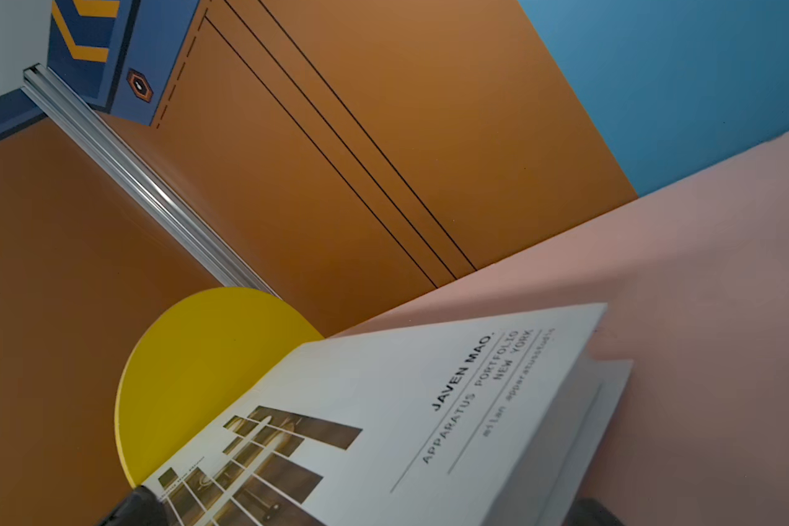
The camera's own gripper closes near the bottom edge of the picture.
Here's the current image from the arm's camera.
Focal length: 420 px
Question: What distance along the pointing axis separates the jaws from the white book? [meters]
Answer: Around 0.053 metres

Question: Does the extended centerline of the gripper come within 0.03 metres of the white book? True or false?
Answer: False

